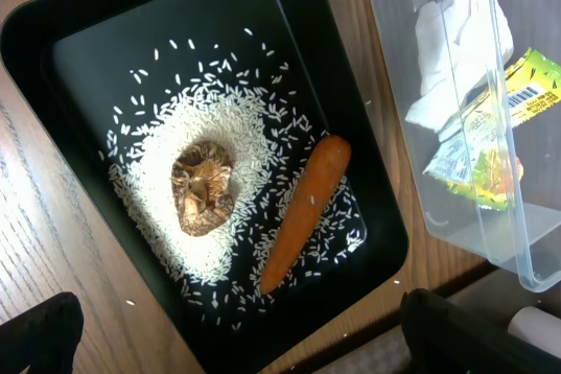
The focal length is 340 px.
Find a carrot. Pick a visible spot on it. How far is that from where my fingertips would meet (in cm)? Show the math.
Where the fingertips would meet: pixel (239, 309), depth ~ 9.5 cm
Carrot: pixel (303, 213), depth ~ 25.5 cm
Ahead = object depth - fingertip depth = 25.5 - 9.5 = 16.0 cm
Right of the fingertips ~ 4.7 cm
Down from the fingertips ~ -1.5 cm
Total distance = sqrt(ahead**2 + right**2 + down**2) = sqrt(16.0**2 + 4.7**2 + (-1.5)**2) = 16.7 cm
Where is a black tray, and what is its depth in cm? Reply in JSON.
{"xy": [32, 43], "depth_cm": 19.4}
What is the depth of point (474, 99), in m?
0.225
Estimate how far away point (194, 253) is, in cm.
25.7
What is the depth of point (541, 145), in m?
0.343
